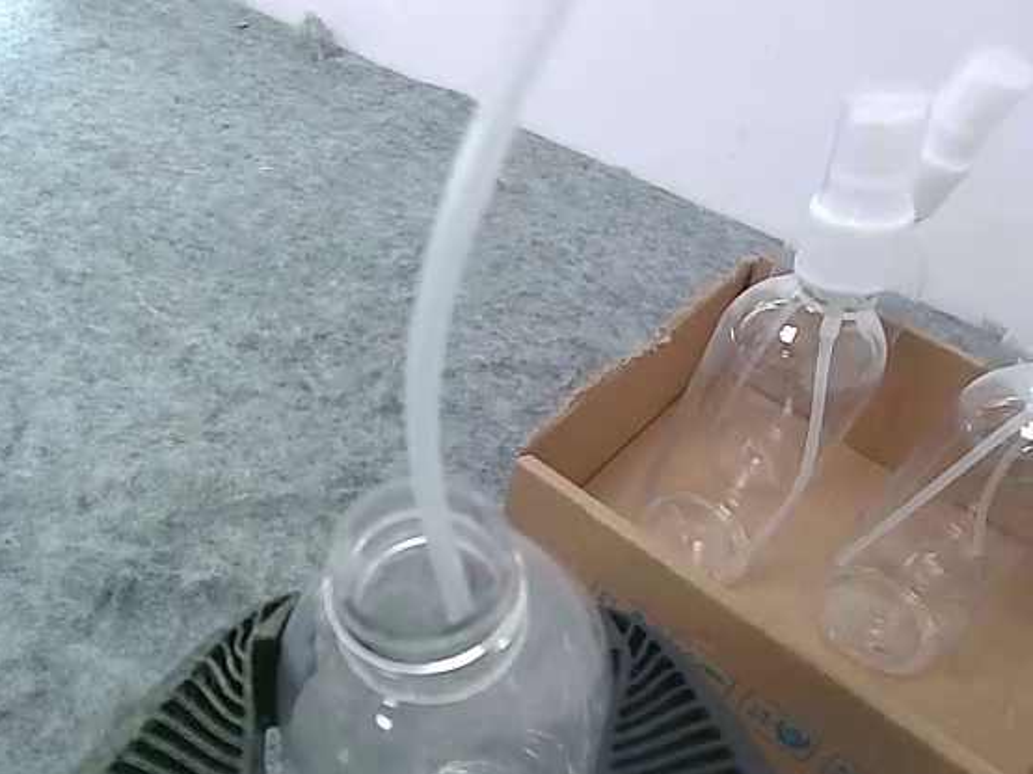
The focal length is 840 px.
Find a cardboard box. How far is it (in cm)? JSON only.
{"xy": [907, 767], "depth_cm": 18.6}
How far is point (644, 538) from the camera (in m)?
0.208
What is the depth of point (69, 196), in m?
0.371
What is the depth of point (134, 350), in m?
0.307
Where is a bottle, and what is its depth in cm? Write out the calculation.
Location: (443, 733)
Endpoints: (280, 687), (609, 687)
Size in the image = 609 - 280 = 329 px
True size ~ 4.6 cm
Depth = focal length * true size / size in the image = 840 * 4.6 / 329 = 11.7 cm
